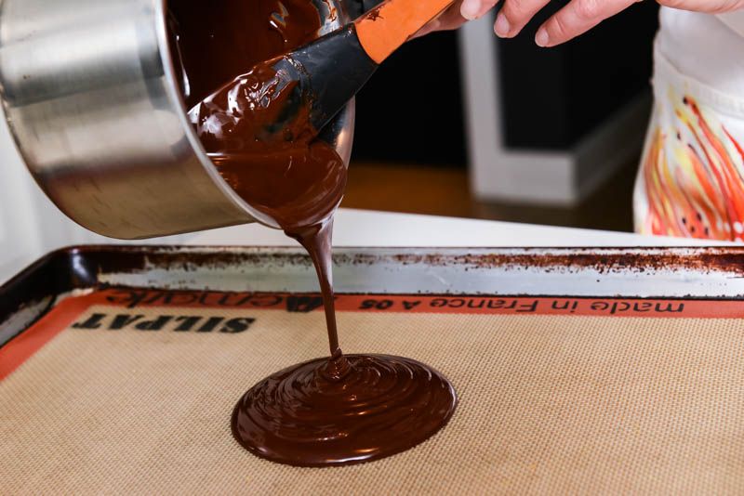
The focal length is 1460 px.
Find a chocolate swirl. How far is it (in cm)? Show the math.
Pixel: (342, 411)
Endpoints: (232, 425), (456, 396)
Span in the image = √((456 − 232)² + (425 − 396)²) = 226 px
Actual span ≈ 10.3 cm
Distance = focal length × actual span ÷ span in the image = 1460 × 10.3 ÷ 226 = 66.5 cm
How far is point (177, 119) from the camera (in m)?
0.56
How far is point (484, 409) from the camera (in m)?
0.67
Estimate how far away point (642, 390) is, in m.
0.66
